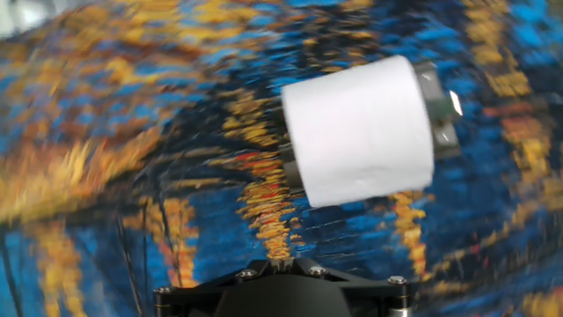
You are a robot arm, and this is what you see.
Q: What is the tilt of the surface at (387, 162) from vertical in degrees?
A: 55
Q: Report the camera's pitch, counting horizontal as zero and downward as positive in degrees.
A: 84
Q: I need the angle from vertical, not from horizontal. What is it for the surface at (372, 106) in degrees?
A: 80
